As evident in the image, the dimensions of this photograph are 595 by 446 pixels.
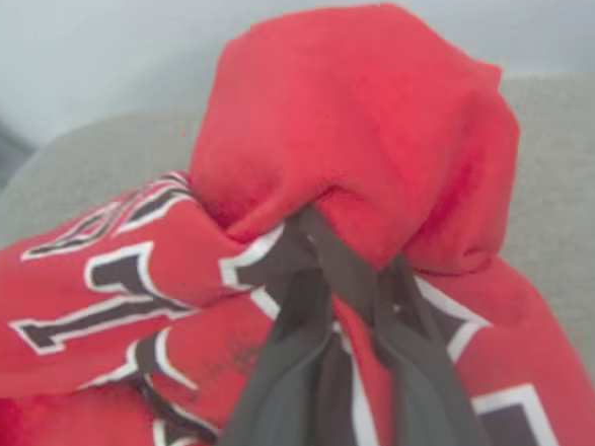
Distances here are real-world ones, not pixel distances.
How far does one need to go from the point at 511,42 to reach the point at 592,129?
235 mm

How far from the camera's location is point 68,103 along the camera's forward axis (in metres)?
0.60

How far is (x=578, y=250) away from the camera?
0.22 meters

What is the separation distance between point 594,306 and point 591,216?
0.05 meters

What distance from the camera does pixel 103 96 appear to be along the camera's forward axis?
57.9cm

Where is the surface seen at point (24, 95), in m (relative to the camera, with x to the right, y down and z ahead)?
(-0.299, -0.141, 0.596)

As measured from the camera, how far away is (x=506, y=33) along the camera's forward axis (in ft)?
1.47

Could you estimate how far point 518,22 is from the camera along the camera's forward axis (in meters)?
0.43

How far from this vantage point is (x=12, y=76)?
57.3cm

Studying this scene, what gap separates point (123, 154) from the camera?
0.31 metres

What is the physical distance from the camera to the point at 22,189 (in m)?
0.32

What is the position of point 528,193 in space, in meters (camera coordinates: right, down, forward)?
(0.118, -0.015, 0.240)

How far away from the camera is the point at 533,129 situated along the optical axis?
264 mm

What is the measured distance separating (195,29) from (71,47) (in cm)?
13.1

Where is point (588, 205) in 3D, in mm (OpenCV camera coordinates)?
(146, -9, 230)
